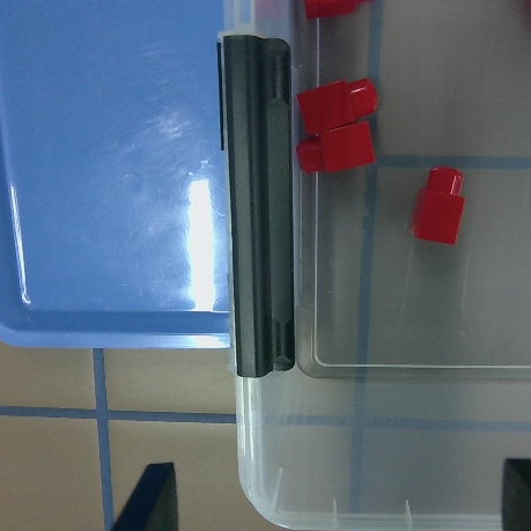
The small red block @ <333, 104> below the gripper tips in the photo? no
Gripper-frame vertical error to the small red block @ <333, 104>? 15.9 centimeters up
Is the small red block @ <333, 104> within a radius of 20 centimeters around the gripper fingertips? no
